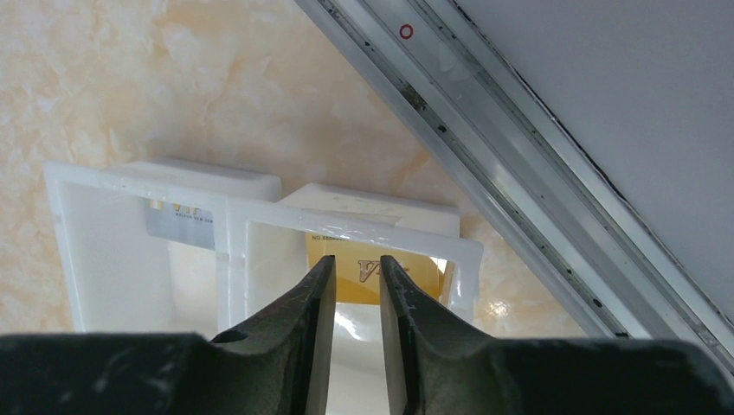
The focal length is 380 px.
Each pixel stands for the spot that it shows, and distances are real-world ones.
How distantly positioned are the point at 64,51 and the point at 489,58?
0.302 m

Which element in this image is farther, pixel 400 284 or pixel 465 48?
pixel 465 48

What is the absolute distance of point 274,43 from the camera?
233 millimetres

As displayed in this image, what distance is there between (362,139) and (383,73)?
0.042 m

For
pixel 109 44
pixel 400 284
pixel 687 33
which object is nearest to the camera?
pixel 400 284

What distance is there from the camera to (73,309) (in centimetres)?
24.0

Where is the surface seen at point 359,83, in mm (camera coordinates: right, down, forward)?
(-5, -77, 229)

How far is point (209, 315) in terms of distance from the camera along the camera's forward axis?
31.5cm

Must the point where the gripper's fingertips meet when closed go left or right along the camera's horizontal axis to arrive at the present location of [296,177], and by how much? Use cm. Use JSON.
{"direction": "left", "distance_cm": 4.5}

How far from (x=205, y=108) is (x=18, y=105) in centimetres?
17.7

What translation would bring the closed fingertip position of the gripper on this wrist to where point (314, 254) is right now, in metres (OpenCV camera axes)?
(-0.030, 0.009, 0.094)

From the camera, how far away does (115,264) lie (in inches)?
10.21

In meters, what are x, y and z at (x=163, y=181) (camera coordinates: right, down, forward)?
(-0.106, -0.015, 0.193)

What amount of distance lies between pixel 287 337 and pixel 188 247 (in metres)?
0.263

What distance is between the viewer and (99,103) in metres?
0.280

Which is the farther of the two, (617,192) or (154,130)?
(154,130)

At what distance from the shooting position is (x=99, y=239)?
0.789ft

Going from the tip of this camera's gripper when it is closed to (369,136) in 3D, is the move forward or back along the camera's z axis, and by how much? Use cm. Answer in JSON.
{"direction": "forward", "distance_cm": 8.8}

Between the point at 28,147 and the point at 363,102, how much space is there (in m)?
0.295

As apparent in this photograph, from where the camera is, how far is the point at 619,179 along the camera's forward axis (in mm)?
219

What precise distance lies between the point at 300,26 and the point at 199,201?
123mm

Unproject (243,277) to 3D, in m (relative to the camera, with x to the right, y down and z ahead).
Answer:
(-0.065, 0.035, 0.195)

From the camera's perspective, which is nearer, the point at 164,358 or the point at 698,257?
the point at 164,358

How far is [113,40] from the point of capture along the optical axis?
10.27 inches

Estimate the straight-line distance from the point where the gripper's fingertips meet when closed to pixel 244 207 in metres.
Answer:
0.069

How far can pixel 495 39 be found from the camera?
21.5cm

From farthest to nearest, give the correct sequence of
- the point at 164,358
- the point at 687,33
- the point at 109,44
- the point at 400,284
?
the point at 109,44 → the point at 687,33 → the point at 400,284 → the point at 164,358
